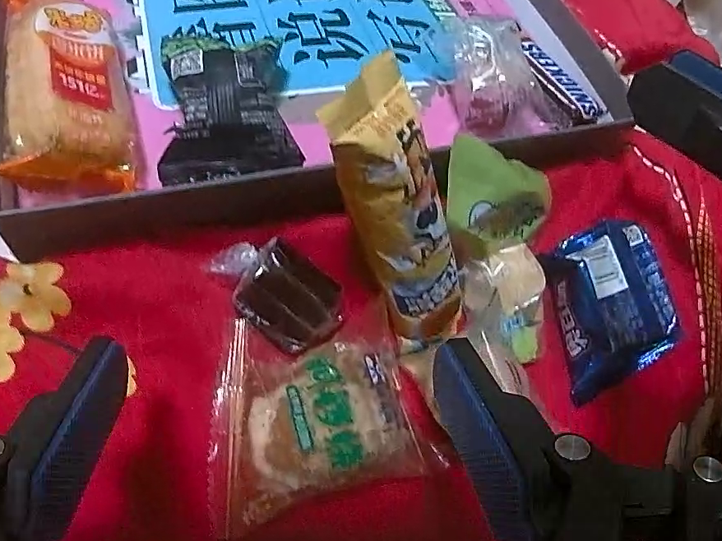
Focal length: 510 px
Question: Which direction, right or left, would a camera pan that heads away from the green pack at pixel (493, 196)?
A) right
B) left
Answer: B) left

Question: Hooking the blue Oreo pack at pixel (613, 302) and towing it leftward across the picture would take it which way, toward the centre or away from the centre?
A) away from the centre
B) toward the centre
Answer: B) toward the centre

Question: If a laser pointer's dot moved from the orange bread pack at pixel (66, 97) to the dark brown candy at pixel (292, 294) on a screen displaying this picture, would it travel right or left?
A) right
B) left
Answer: A) right

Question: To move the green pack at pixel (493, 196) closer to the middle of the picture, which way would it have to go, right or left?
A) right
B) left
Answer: B) left

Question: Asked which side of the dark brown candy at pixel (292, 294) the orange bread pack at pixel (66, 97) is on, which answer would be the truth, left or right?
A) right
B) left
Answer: B) left

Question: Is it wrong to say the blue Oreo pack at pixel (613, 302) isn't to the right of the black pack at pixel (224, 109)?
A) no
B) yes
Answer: B) yes

